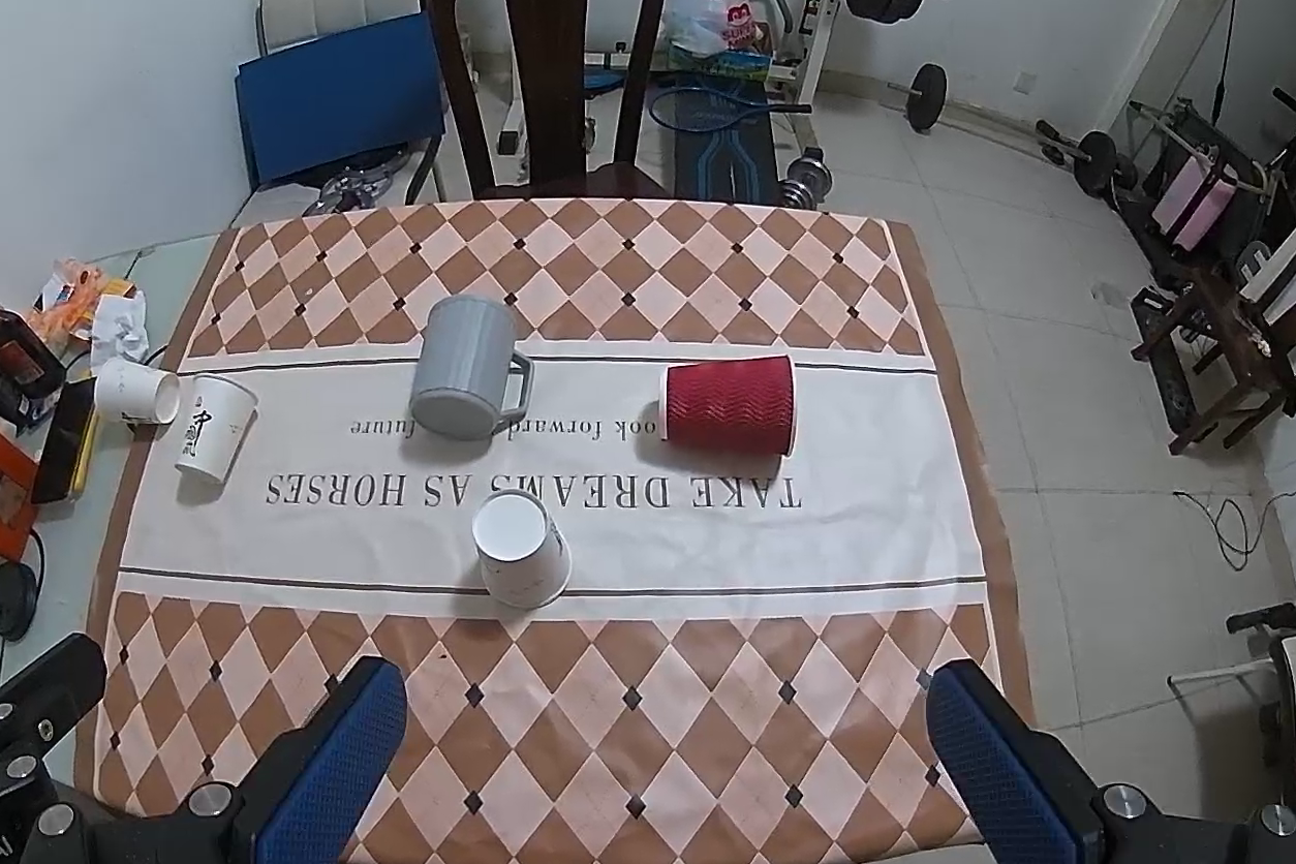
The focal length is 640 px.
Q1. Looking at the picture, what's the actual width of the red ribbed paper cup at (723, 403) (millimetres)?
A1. 74

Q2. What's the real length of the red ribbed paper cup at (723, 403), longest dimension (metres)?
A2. 0.106

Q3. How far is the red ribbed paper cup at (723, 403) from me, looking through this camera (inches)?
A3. 19.8

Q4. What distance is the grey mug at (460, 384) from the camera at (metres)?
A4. 0.481

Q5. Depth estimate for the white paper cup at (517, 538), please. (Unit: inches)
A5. 16.5

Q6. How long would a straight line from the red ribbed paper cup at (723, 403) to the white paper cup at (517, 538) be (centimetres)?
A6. 19.6

